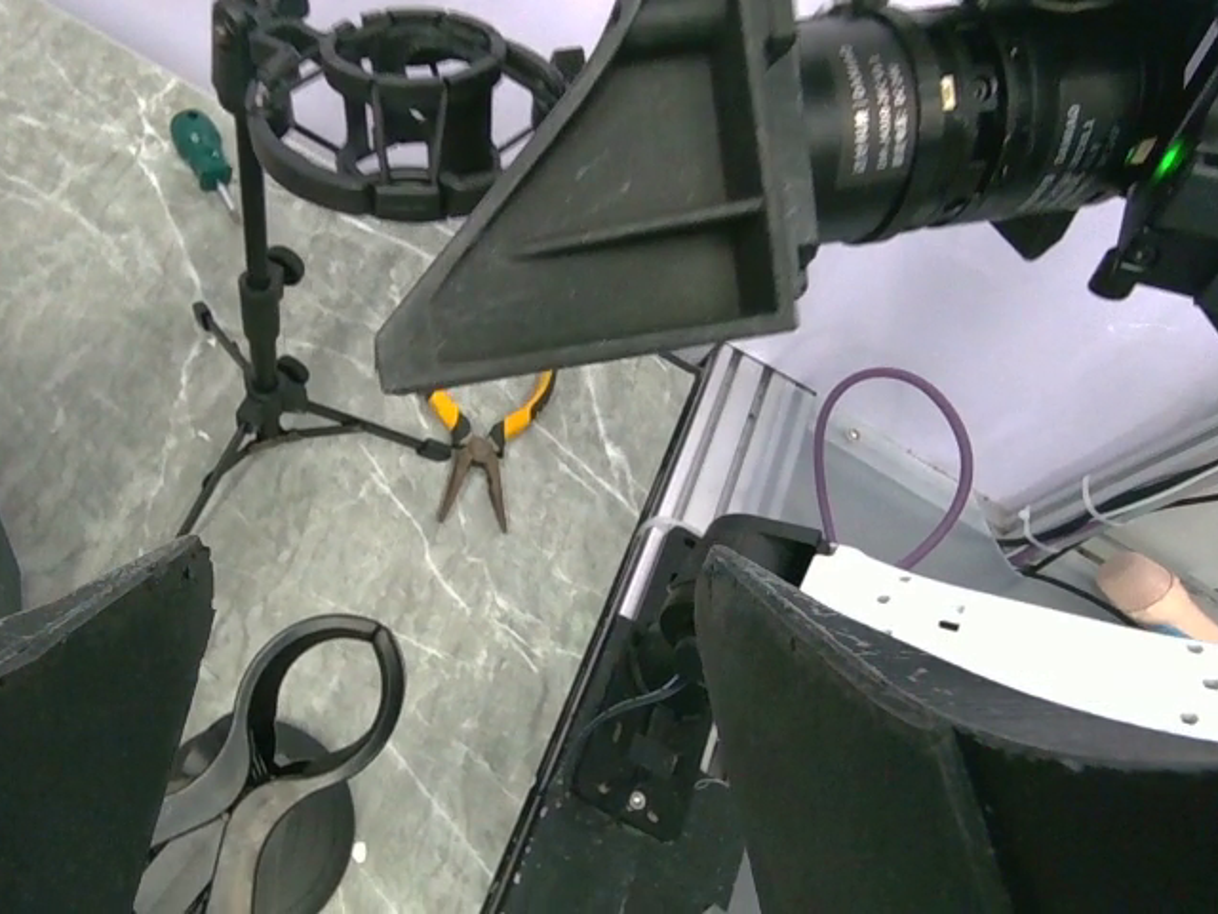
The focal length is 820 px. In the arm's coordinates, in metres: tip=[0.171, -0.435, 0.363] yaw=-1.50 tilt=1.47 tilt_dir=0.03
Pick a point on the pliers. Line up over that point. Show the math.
Pliers: pixel (480, 448)
Spot straight below the gripper: (284, 832)
Gap right in the picture ≈ 0.098 m
Gap up in the picture ≈ 0.247 m
Picture right, in the arm's axes = (cos(yaw), sin(yaw)) = (cos(-1.50), sin(-1.50)) = (0.071, -0.997)
Picture up, in the arm's axes = (-sin(yaw), cos(yaw)) = (0.997, 0.071)
Move = gap right × picture right + gap up × picture up = 0.098 × (0.071, -0.997) + 0.247 × (0.997, 0.071) = (0.253, -0.080) m
Target = tip + move = (0.171, -0.435) + (0.253, -0.080) = (0.424, -0.515) m
Length of the move = √(0.253² + (-0.080)²) = 0.265 m
Lined up to begin with (within 0.02 m)? 0.265 ≥ 0.02, so no
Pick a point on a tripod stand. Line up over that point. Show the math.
Tripod stand: pixel (267, 398)
Spot straight below the gripper: (284, 832)
Gap right in the picture ≈ -0.047 m
Gap up in the picture ≈ 0.246 m
Picture right, in the arm's axes = (cos(yaw), sin(yaw)) = (cos(-1.50), sin(-1.50)) = (0.071, -0.997)
Picture up, in the arm's axes = (-sin(yaw), cos(yaw)) = (0.997, 0.071)
Move = gap right × picture right + gap up × picture up = -0.047 × (0.071, -0.997) + 0.246 × (0.997, 0.071) = (0.242, 0.064) m
Target = tip + move = (0.171, -0.435) + (0.242, 0.064) = (0.413, -0.371) m
Length of the move = √(0.242² + 0.064²) = 0.250 m
Lined up to begin with (within 0.02 m)? 0.250 ≥ 0.02, so no
